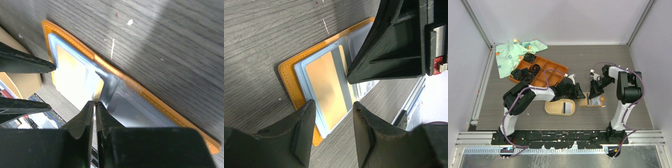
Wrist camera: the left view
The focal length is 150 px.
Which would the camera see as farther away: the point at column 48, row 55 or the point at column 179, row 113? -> The point at column 48, row 55
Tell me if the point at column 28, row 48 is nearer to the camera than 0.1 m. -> No
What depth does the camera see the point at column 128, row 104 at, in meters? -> About 0.112 m
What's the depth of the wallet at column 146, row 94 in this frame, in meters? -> About 0.105 m
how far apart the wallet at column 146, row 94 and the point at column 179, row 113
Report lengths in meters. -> About 0.023 m
